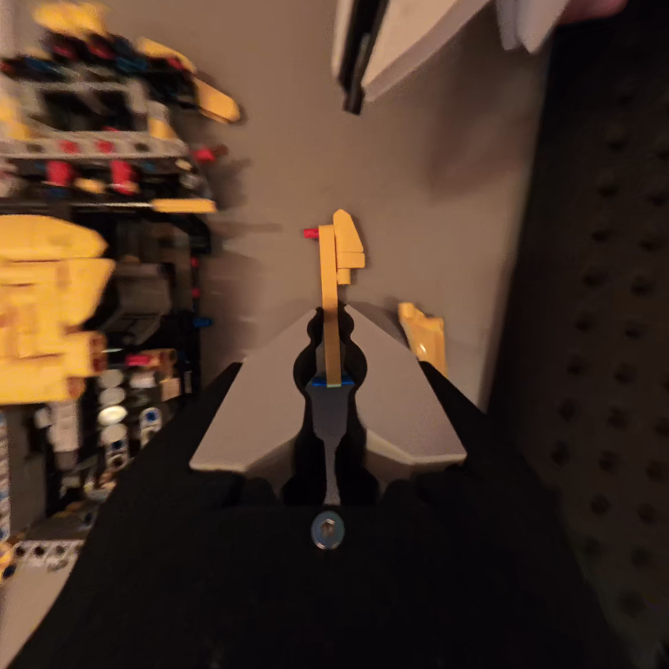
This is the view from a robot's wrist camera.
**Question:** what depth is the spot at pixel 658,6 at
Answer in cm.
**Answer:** 13.3

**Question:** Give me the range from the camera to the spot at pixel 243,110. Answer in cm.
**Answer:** 15.4

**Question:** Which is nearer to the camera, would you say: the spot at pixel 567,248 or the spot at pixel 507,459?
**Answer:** spot at pixel 507,459

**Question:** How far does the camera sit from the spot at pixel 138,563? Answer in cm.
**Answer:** 4.5

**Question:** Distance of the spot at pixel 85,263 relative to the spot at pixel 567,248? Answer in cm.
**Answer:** 20.3

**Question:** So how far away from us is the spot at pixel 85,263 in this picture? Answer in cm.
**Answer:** 9.3

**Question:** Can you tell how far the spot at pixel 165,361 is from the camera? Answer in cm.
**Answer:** 12.3

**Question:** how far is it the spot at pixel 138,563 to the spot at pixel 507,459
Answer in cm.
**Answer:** 7.5

